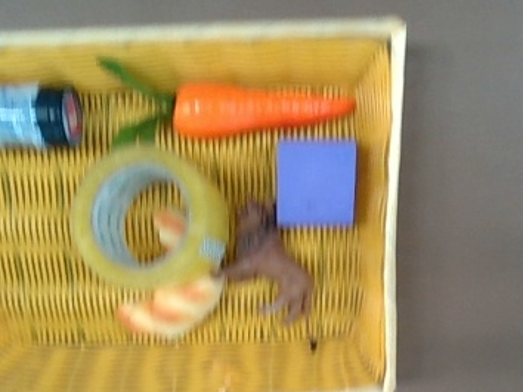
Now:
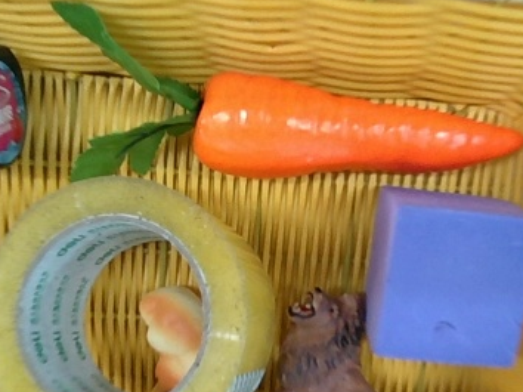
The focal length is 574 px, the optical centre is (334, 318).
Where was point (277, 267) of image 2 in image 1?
[229, 190]
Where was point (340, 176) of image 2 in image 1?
[257, 136]
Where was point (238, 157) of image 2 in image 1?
[198, 128]
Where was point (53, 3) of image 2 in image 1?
[97, 60]
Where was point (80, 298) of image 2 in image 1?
[120, 215]
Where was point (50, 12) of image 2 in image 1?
[95, 64]
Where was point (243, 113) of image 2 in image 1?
[197, 105]
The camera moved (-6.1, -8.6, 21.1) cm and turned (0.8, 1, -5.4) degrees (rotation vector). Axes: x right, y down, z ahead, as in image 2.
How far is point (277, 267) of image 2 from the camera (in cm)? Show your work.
In image 1: (229, 190)
Lens distortion: small
Without the rotation = (229, 190) rotated by (-0.8, -1, 5.4) degrees = (231, 188)
Shift in y = 188 − 267 = -79 px
Pixels from centre = 188 − 318 = -130 px
Depth = (focal length × move down − pixels from centre × move ahead) / shift = (574 × (-8.6) − (-130) × 21.1) / (-79) = (-4936.4 − (-2743)) / (-79) = -2193.4 / (-79) = 27.8 cm
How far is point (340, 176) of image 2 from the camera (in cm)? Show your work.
In image 1: (257, 136)
Lens distortion: small
Without the rotation = (257, 136) rotated by (-0.8, -1, 5.4) degrees = (264, 137)
Shift in x = 264 − 340 = -76 px
Pixels from centre = 264 − 334 = -70 px
Depth = (focal length × move right − pixels from centre × move ahead) / shift = (574 × (-6.1) − (-70) × 21.1) / (-76) = (-3501.4 − (-1477)) / (-76) = -2024.4 / (-76) = 26.6 cm
